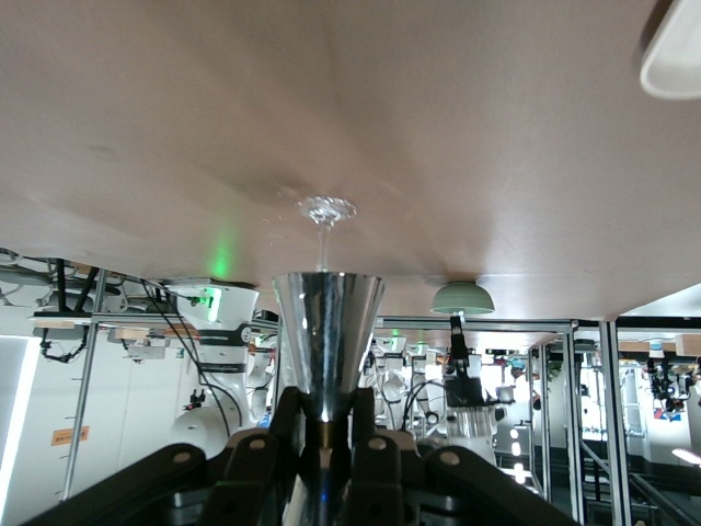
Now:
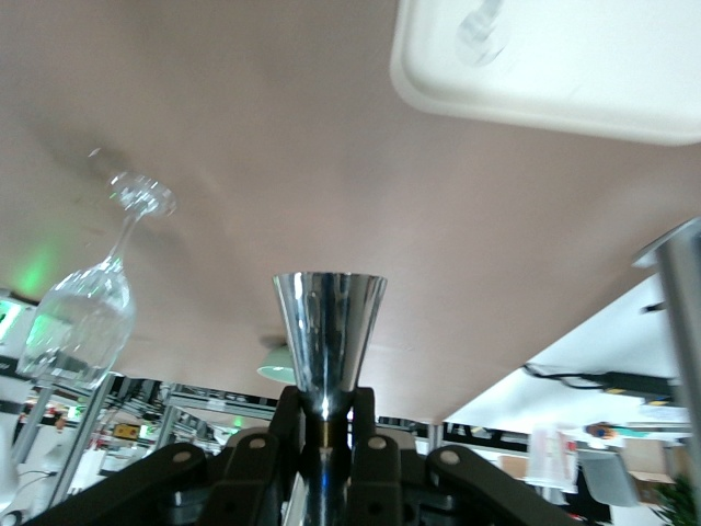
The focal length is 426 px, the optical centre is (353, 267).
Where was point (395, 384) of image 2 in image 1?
[565, 296]
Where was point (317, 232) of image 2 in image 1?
[500, 206]
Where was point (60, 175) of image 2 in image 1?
[254, 207]
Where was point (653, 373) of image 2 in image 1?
out of view
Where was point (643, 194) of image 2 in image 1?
out of view
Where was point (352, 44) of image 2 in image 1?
[573, 56]
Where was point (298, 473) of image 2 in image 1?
moved
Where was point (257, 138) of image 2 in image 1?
[446, 151]
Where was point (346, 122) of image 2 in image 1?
[552, 121]
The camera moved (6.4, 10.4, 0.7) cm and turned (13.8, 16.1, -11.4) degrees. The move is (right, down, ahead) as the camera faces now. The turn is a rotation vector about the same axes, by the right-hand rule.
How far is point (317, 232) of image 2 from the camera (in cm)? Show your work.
Same point in image 1: (500, 206)
Lens distortion: small
With the camera's turn undone = (500, 206) rotated by (-13.8, -16.1, 11.4) degrees = (374, 327)
Shift in y = 327 - 232 = 95 px
Pixels from centre = 327 - 267 = 60 px
Depth = (focal length * move down - pixels from centre * move ahead) / shift = (426 * 10.4 - 60 * 0.7) / 95 = (4430.4 - 42) / 95 = 4388.4 / 95 = 46.2 cm
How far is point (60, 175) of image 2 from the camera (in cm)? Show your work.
Same point in image 1: (254, 207)
Lens distortion: small
With the camera's turn undone = (254, 207) rotated by (-13.8, -16.1, 11.4) degrees = (123, 276)
Shift in y = 276 - 175 = 101 px
Pixels from centre = 276 - 267 = 9 px
Depth = (focal length * move down - pixels from centre * move ahead) / shift = (426 * 10.4 - 9 * 0.7) / 101 = (4430.4 - 6.3) / 101 = 4424.1 / 101 = 43.8 cm
